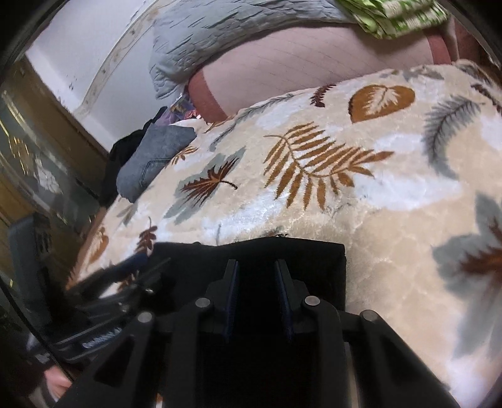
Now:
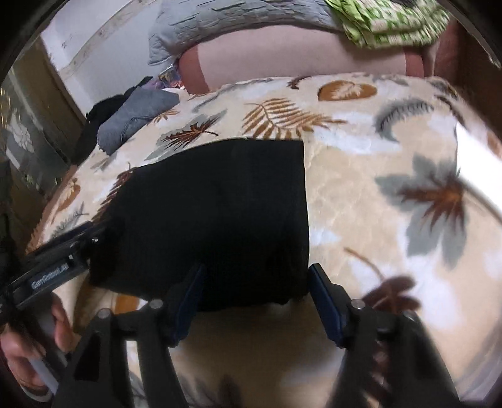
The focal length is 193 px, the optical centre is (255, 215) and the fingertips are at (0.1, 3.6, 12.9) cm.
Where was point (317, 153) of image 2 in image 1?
[360, 226]
